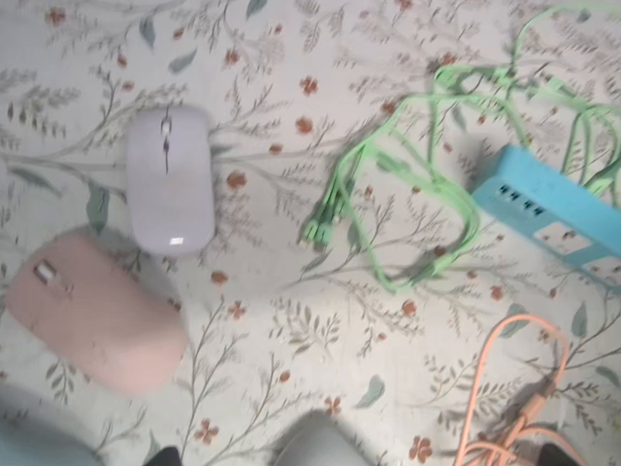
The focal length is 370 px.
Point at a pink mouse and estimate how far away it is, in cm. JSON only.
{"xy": [75, 298], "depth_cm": 21.8}
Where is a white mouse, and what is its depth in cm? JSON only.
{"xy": [170, 176], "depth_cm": 26.1}
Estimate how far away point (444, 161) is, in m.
0.336
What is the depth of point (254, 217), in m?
0.288
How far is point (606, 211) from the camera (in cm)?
28.7
